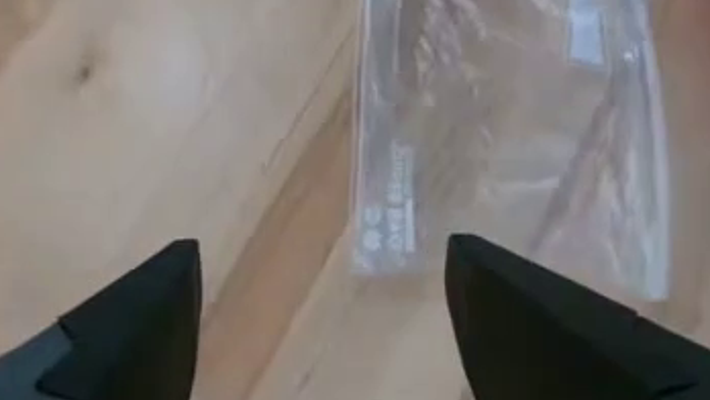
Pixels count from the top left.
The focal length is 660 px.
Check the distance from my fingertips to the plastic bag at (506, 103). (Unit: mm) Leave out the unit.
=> 208
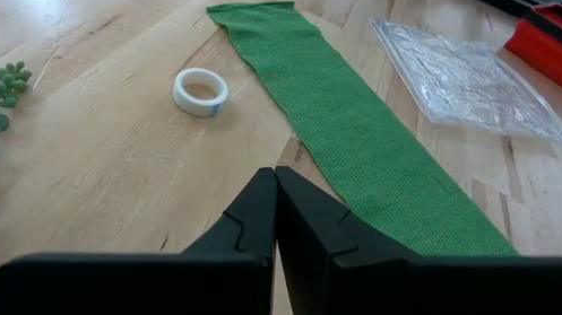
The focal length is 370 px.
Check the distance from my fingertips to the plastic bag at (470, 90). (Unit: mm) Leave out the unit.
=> 333
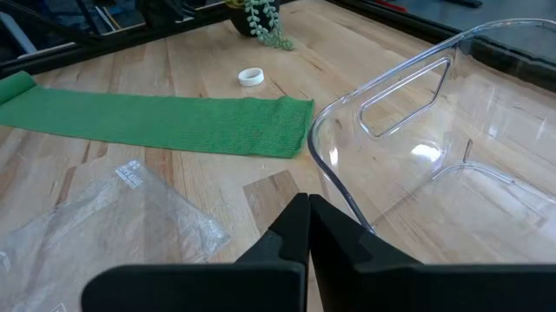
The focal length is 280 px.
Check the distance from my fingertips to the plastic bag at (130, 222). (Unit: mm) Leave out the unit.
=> 195
